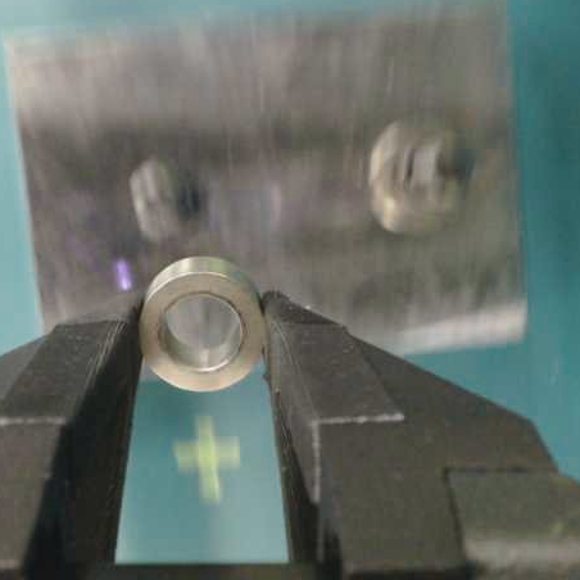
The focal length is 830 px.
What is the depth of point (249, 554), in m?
0.292
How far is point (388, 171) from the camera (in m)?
0.226
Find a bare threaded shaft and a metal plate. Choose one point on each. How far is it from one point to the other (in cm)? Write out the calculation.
Bare threaded shaft: at (163, 199), depth ~ 19.7 cm
Metal plate: at (297, 105), depth ~ 25.0 cm
Gap in the image plane ~ 5.0 cm
Depth gap = 25.0 - 19.7 = 5.3 cm
Distance = sqrt(gap in the image plane**2 + depth gap**2) = sqrt(5.0**2 + 5.3**2) = 7.3 cm
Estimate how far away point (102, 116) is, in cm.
25.1
